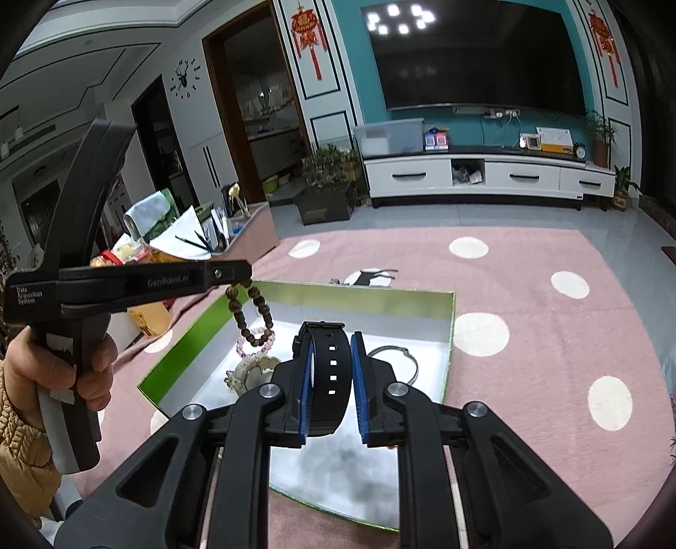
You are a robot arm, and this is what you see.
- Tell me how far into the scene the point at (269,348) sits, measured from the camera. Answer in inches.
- 12 inches.
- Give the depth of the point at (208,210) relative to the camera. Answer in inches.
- Roughly 23 inches from the viewpoint.
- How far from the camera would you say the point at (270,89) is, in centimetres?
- Around 326 centimetres.
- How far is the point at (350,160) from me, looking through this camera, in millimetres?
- The depth is 1851 millimetres.
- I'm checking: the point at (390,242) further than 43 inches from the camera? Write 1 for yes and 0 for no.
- 0
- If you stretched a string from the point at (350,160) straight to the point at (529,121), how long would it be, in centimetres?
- 148 centimetres or so.
